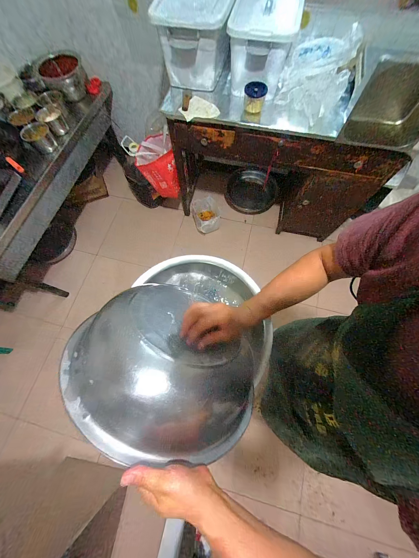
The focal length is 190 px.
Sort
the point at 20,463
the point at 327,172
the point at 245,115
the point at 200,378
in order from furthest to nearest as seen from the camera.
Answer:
1. the point at 20,463
2. the point at 327,172
3. the point at 245,115
4. the point at 200,378

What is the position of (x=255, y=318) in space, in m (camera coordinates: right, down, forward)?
(0.096, 0.084, 0.410)

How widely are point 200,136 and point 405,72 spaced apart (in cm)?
84.0

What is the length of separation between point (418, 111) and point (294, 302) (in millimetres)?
1101

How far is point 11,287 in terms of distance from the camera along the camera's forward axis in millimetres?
1283

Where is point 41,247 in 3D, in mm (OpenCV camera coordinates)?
(-1192, -225, 1378)

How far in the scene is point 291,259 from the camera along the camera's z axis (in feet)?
5.587

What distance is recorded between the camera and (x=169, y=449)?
1.020ft

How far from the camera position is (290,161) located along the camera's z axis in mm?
1055

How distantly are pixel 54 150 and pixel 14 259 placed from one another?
0.737m

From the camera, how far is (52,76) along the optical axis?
1.242 metres

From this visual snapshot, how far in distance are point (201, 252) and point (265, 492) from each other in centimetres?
165.9

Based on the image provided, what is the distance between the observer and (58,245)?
4.787 feet

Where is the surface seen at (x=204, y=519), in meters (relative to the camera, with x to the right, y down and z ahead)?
(-0.007, 0.313, 0.254)

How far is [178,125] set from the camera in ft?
3.215

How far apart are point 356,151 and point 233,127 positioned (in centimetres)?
59.8

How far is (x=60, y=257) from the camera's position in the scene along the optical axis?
147.3 centimetres

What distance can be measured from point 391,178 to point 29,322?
243.2 cm

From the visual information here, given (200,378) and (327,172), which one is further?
(327,172)

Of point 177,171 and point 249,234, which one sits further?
point 249,234

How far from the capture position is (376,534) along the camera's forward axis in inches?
39.38

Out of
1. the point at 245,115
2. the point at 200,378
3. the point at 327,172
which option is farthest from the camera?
the point at 327,172

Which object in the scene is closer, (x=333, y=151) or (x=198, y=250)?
(x=333, y=151)
